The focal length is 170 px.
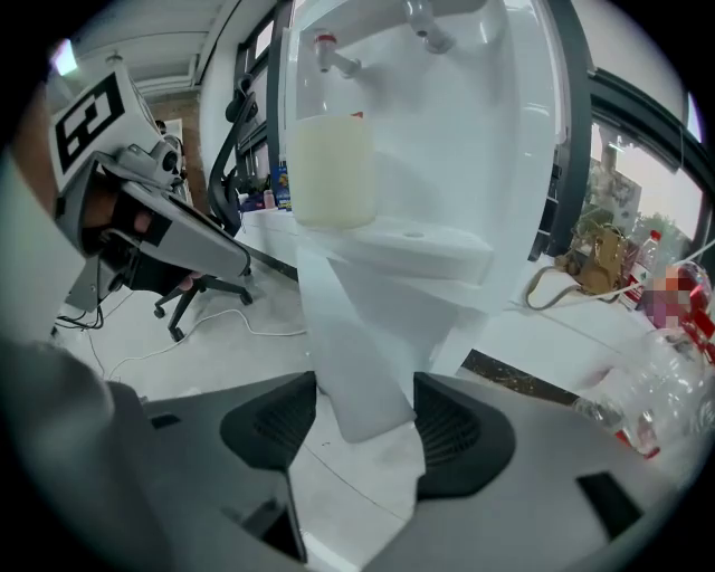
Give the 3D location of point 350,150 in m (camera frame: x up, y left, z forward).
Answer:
(0.112, 0.008, 0.111)

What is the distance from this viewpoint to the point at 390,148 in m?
0.14

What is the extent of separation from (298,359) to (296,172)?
0.56m

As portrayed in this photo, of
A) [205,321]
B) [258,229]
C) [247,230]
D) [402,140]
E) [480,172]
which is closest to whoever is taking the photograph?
[480,172]

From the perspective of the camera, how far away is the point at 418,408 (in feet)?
0.27

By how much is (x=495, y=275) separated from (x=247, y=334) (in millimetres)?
794

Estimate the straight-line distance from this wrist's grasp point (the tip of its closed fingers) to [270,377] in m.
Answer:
0.52

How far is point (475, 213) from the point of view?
123 mm

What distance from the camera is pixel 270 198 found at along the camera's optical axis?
1.10 m

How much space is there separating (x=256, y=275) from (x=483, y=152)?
1.26 meters

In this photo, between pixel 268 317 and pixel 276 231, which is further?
pixel 276 231

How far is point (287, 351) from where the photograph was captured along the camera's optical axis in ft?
1.83

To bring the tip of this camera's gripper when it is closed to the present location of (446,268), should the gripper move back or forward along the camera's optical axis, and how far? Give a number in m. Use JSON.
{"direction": "forward", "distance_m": 0.021}

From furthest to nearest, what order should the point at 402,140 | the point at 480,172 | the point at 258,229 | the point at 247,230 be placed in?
the point at 247,230
the point at 258,229
the point at 402,140
the point at 480,172

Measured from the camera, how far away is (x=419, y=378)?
0.09 meters

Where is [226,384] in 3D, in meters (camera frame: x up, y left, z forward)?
(-0.316, 0.450, 0.433)

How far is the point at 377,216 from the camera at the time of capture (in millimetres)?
177

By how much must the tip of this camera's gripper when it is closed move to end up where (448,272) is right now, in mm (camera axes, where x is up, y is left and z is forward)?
(69, -80, 23)

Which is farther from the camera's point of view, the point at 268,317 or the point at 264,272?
the point at 264,272

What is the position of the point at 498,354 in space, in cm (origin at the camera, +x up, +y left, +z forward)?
(-18.7, -40.7, 39.4)

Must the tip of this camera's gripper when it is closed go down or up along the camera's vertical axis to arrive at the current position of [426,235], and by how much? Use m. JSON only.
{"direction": "up", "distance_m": 0.100}

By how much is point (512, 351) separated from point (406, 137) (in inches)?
21.76

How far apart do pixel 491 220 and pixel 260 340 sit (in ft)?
2.44

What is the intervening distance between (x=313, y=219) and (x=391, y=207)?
0.286 feet

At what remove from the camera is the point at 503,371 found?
0.40 meters

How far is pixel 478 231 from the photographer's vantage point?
0.13m
